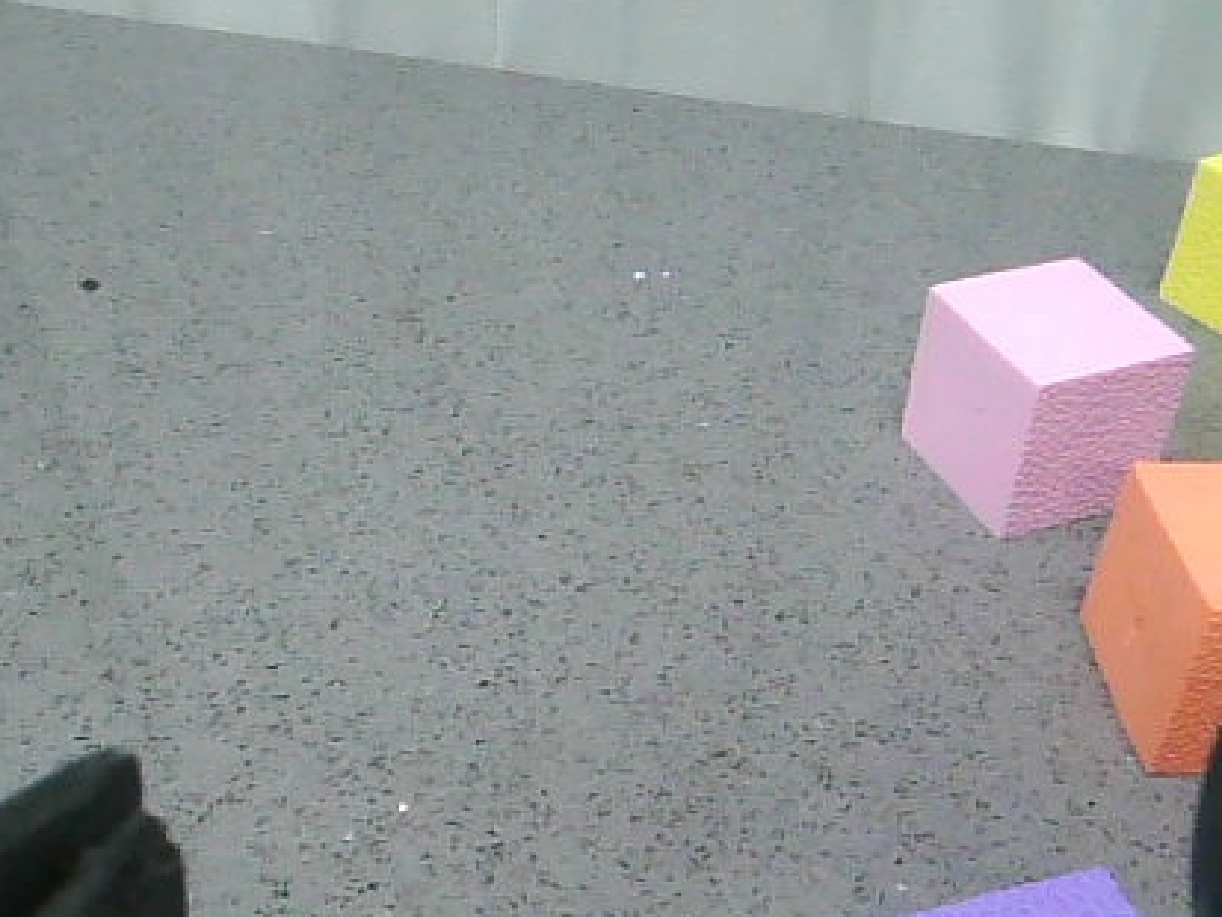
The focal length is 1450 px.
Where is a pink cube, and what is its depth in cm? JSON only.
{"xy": [1045, 377], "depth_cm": 42.9}
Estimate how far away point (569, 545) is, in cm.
44.4
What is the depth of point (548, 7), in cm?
70.4
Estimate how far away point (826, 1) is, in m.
0.686
